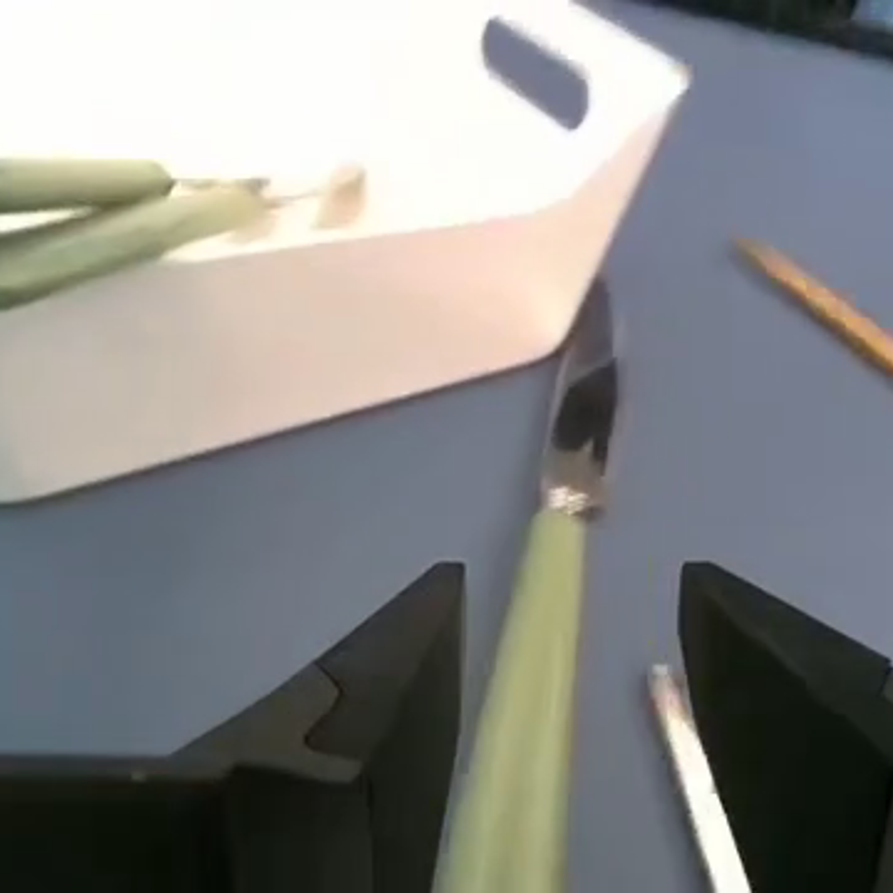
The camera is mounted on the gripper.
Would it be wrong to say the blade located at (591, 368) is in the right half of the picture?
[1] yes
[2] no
2
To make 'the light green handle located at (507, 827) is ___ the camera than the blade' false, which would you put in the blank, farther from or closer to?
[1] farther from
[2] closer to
1
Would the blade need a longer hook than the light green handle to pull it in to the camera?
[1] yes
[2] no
1
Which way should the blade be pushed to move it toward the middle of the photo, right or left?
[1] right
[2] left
2
